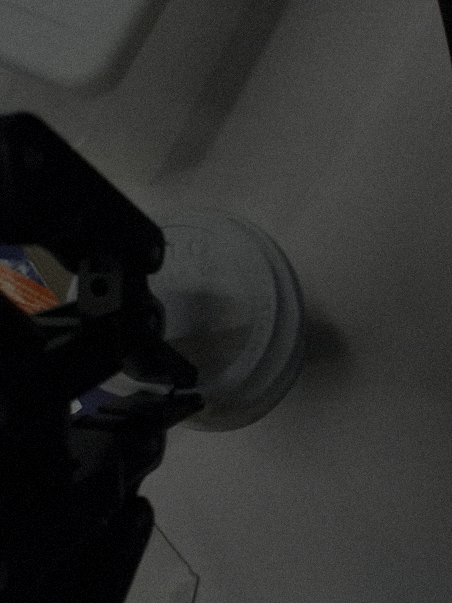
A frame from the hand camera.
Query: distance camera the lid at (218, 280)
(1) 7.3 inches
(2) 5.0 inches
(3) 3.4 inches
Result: (1) 7.3 inches
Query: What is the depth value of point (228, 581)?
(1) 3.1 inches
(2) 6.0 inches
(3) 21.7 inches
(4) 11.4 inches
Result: (4) 11.4 inches
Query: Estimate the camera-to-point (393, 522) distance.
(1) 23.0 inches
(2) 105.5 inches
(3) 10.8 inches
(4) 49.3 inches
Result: (3) 10.8 inches
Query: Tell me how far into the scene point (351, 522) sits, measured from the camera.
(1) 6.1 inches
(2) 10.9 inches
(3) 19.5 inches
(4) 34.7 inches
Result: (2) 10.9 inches
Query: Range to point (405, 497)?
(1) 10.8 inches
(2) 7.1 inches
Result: (1) 10.8 inches
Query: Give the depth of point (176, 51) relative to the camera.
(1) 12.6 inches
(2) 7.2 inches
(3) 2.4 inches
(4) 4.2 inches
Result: (1) 12.6 inches
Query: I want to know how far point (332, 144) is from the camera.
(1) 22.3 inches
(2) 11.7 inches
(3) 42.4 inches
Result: (2) 11.7 inches
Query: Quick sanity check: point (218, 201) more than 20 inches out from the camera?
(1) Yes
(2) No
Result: (2) No
